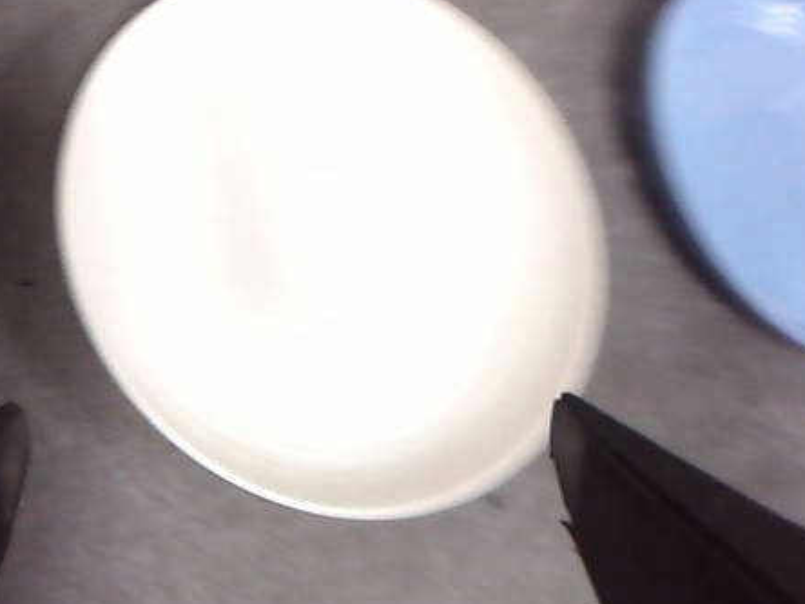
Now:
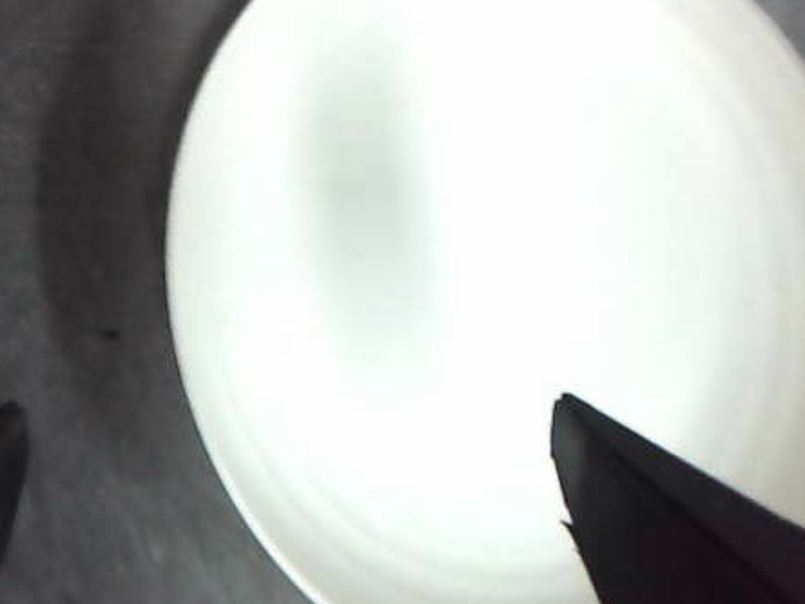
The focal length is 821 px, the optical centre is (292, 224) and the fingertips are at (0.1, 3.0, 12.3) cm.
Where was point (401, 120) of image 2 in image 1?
[238, 128]
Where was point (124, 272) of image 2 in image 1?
[33, 238]
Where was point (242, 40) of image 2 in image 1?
[108, 72]
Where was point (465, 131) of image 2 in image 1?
[287, 134]
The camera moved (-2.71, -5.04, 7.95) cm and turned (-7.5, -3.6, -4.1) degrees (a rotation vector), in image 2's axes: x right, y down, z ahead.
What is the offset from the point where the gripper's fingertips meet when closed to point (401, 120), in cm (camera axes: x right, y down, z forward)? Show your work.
Match in image 1: (238, 128)
Lens distortion: small
With the camera's turn undone = (238, 128) rotated by (7.5, 3.6, 4.1) degrees = (300, 15)
Parallax in y = 15 - 120 = -105 px
Pixels from centre = 15 - 224 = -209 px
Depth = (focal length · move down - pixels from centre · move ahead) / parallax = (821 · (-5.04) - (-209) · 7.95) / (-105) = (-4137.84 - (-1661.55)) / (-105) = -2476.29 / (-105) = 23.6 cm
Right of the camera = (x - centre x) · depth / focal length = (401 - 292) · 23.6 / 821 = 3.1 cm
Down from the camera = (y - centre y) · depth / focal length = (120 - 224) · 23.6 / 821 = -3.0 cm
From the fingertips = (right, down, depth) - fingertips = (3.1, -3.0, 23.6) - (0.1, 3.0, 12.3) = (3.0, -6.0, 11.3) cm
If I closed now, would that point be between the fingertips? no
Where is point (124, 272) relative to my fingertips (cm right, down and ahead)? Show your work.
Match in image 1: (33, 238)
Lens distortion: small
With the camera's turn undone = (33, 238) rotated by (7.5, 3.6, 4.1) degrees = (90, 114)
Parallax in y = 114 - 272 = -158 px
Pixels from centre = 114 - 224 = -110 px
Depth = (focal length · move down - pixels from centre · move ahead) / parallax = (821 · (-5.04) - (-110) · 7.95) / (-158) = (-4137.84 - (-874.5)) / (-158) = -3263.34 / (-158) = 20.7 cm
Right of the camera = (x - centre x) · depth / focal length = (124 - 292) · 20.7 / 821 = -4.2 cm
Down from the camera = (y - centre y) · depth / focal length = (272 - 224) · 20.7 / 821 = 1.2 cm
From the fingertips = (right, down, depth) - fingertips = (-4.2, 1.2, 20.7) - (0.1, 3.0, 12.3) = (-4.3, -1.8, 8.4) cm
If I closed now, would that point be between the fingertips? no
